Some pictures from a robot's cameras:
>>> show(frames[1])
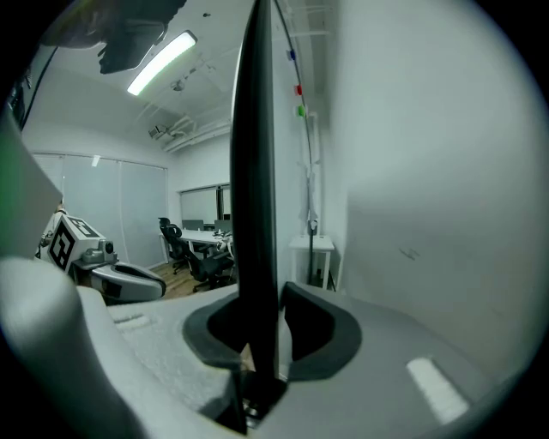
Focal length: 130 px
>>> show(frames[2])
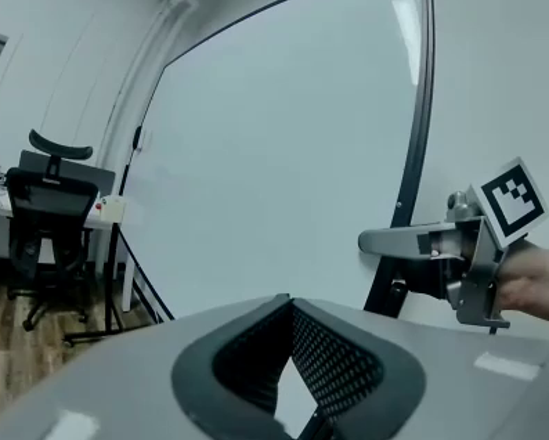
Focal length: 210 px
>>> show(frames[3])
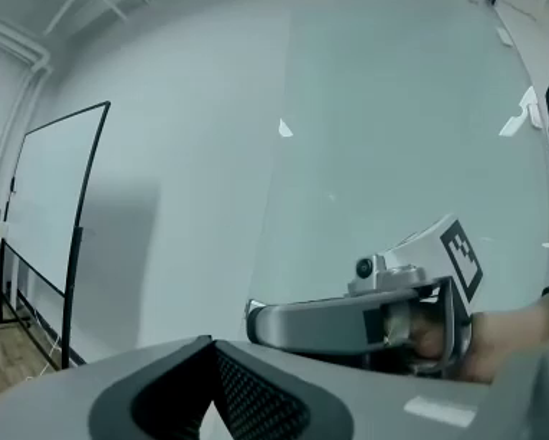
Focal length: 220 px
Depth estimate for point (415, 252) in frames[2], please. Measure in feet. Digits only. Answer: 0.6
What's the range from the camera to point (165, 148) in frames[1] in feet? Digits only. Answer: 9.0
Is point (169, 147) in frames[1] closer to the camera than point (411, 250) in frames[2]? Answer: no
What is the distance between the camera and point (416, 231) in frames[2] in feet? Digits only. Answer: 0.6
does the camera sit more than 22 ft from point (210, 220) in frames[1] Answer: no
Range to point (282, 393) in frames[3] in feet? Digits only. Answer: 0.2
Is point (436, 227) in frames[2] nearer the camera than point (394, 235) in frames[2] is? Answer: yes
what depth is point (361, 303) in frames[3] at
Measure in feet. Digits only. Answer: 0.4
